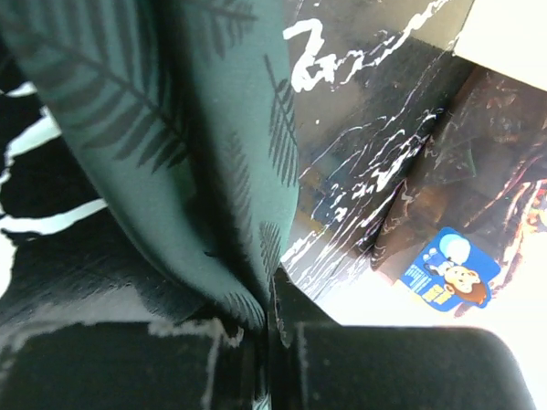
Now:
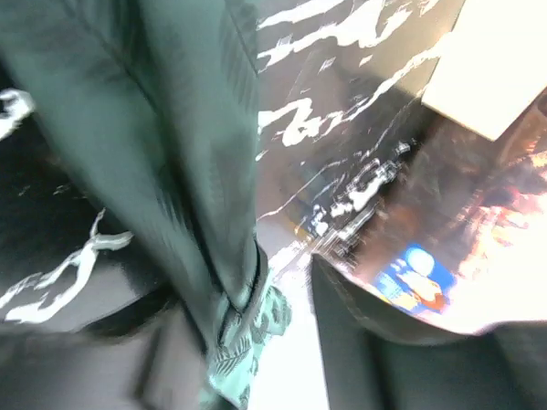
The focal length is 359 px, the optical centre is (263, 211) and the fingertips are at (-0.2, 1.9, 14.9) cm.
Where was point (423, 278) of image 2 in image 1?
[457, 267]
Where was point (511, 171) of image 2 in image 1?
out of view
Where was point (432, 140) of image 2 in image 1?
[461, 107]
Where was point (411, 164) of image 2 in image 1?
[437, 138]
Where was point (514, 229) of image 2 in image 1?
out of view
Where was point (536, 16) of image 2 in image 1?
out of view
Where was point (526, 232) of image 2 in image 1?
out of view
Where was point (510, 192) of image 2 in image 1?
out of view
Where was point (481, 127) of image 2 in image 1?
[532, 77]
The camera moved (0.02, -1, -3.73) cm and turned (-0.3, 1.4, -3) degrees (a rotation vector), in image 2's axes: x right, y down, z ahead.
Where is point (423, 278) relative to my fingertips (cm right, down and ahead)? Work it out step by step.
Match in image 1: (457, 267)
Lens distortion: small
Corrected for the turn = (457, 267) rotated by (0.3, -1.4, 3) degrees = (443, 274)
Shift in x = 443 - 423 = 20 px
Pixels from centre = 443 - 263 = 180 px
Depth = (focal length * move right - pixels from centre * move ahead) / shift = (359 * 0.02 - 180 * (-3.73)) / 20 = (7.18 - (-671.4)) / 20 = 678.58 / 20 = 33.9 cm
Right of the camera ~ 15.2 cm
Down from the camera ~ 6.5 cm
Offset = (right, down, depth) - fingertips = (15.2, 6.5, 33.9) - (-0.2, 1.9, 14.9) = (15.4, 4.6, 19.0) cm
Would the fingertips close on that exact spot? no
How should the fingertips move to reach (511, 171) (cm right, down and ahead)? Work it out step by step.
Match in image 1: out of view, so can't triangulate
Depth by eye ~ 26.8 cm
Right of the camera ~ 18.8 cm
Down from the camera ~ -3.0 cm
Offset = (right, down, depth) - fingertips = (18.8, -3.0, 26.8) - (-0.2, 1.9, 14.9) = (19.0, -4.9, 11.9) cm
Would the fingertips close on that exact spot? no
